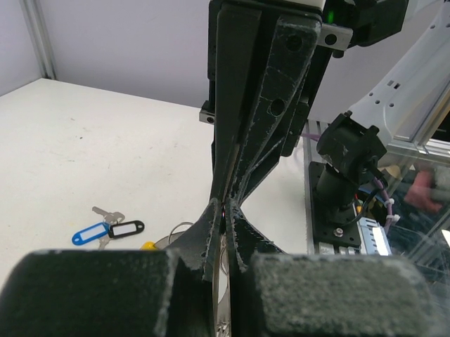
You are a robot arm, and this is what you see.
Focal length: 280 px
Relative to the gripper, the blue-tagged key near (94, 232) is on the left.
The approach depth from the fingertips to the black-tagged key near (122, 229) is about 9.6 cm.
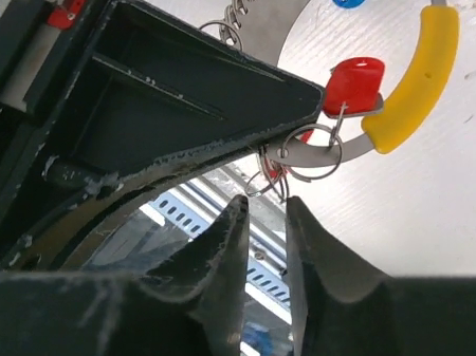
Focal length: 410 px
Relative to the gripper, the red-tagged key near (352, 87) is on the right.
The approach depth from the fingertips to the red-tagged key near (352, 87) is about 3.1 cm.
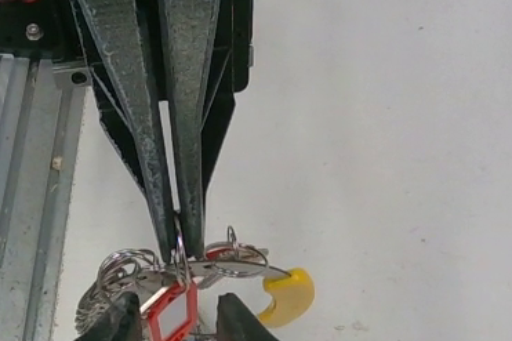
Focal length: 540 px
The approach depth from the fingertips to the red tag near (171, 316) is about 1.6 cm.
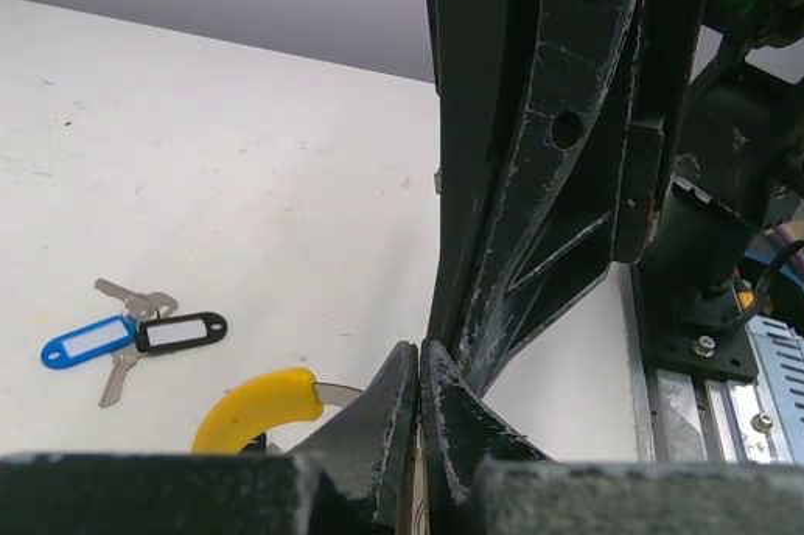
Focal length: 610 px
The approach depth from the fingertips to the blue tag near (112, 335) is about 10.1 cm.
